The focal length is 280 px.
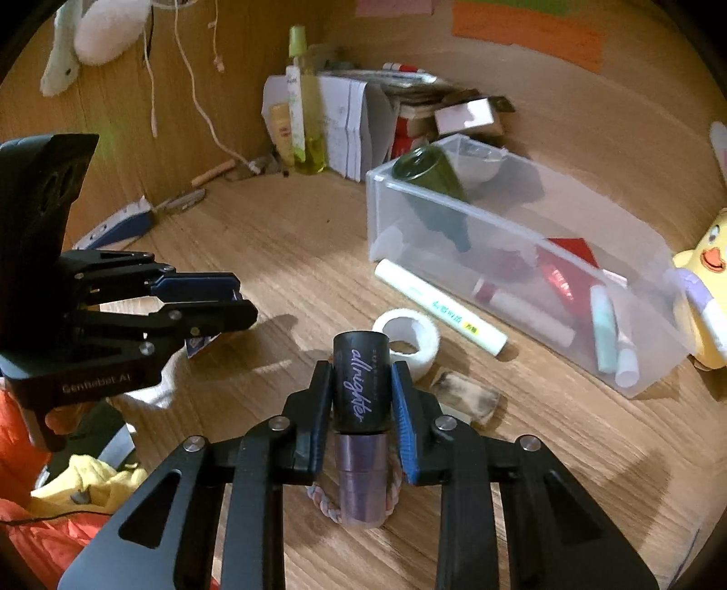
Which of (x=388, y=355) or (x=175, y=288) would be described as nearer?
(x=388, y=355)

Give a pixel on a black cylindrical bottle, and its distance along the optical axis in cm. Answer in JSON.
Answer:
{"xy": [361, 386], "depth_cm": 10.8}

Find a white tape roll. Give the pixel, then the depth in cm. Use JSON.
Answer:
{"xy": [406, 336], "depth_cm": 16.6}

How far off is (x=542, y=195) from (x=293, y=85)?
1.035 ft

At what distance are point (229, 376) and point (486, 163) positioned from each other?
0.304m

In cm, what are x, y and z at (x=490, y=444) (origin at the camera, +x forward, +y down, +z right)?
(6.8, 4.2, 3.9)

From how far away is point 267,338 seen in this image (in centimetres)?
18.1

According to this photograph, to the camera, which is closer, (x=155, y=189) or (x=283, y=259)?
(x=283, y=259)

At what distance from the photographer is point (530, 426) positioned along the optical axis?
0.429 ft

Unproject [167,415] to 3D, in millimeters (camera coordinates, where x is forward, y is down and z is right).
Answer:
(140, 74, -123)

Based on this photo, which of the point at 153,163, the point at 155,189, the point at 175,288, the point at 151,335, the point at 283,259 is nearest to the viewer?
the point at 151,335

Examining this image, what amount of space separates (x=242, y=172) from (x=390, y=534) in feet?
1.539

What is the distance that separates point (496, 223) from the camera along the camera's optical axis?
0.137 m

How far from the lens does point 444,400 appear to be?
0.450ft

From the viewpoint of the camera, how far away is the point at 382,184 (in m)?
0.171

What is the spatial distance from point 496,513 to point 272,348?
0.548 feet

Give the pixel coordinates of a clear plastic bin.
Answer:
[522,226]

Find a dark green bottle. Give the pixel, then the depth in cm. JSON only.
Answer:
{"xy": [438, 172], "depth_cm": 15.8}

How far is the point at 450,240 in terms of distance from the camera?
0.552 feet

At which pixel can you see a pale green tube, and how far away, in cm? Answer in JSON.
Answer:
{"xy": [440, 309], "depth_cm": 17.8}

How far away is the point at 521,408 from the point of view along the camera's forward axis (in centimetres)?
13.9

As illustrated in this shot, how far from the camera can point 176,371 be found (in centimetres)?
16.1
